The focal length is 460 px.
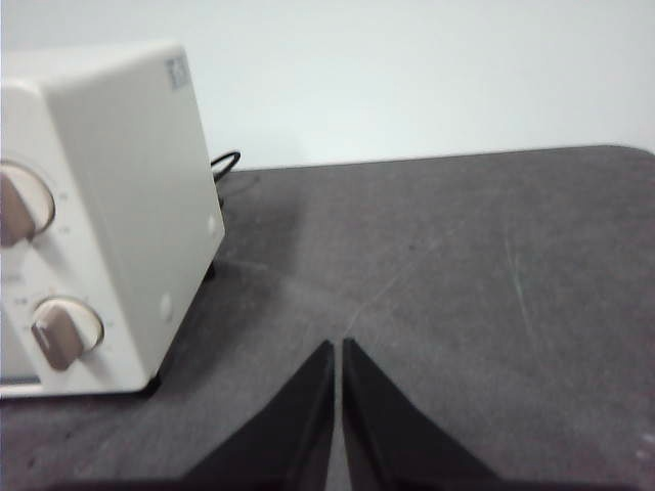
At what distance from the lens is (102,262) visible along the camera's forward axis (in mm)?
236

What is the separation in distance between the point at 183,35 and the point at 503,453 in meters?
0.633

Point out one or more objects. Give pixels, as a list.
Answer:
- black cable (233, 161)

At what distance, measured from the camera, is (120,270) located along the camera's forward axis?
0.811 feet

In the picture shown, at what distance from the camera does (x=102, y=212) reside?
0.234 m

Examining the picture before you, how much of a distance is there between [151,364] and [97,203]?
0.348ft

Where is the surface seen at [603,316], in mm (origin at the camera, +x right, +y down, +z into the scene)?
(201, 55, 348)

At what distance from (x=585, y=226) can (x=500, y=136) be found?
271 mm

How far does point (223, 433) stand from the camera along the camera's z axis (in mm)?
279

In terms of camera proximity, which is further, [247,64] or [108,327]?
[247,64]

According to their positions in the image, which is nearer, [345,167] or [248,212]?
[248,212]

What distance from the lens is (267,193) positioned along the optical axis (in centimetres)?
63.1

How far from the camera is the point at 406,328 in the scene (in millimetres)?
353

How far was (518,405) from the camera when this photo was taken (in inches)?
11.06

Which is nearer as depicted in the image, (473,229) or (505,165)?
(473,229)

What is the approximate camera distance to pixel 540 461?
247mm

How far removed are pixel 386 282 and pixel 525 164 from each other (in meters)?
0.365

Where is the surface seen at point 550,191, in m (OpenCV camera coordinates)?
(0.261, -0.064, 0.565)
